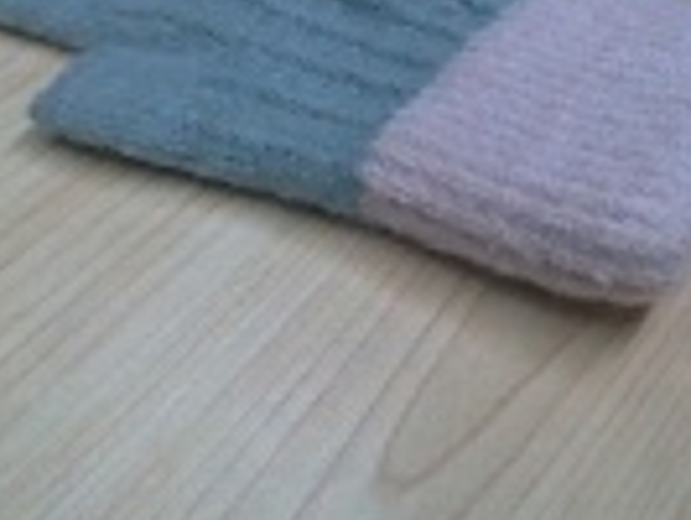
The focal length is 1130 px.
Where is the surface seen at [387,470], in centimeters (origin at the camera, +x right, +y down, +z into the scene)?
(0.5, 2.8, 15.8)

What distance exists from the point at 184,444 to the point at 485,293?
54 mm

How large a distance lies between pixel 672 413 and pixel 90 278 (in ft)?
0.30

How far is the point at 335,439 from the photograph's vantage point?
0.529 ft

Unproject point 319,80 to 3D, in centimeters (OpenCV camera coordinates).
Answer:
(-0.5, -3.3, 20.4)

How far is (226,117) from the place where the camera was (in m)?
0.20

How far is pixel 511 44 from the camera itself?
0.20 meters

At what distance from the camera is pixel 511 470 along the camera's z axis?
15.9 centimetres

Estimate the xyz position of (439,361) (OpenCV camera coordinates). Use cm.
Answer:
(1.3, 1.4, 17.2)

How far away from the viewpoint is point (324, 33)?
217 millimetres

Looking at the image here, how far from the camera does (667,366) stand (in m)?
0.17

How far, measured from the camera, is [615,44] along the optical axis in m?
0.20

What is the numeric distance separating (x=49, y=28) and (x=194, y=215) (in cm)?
6.4

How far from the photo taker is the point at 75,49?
0.751 ft

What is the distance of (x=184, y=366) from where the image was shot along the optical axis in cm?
16.9
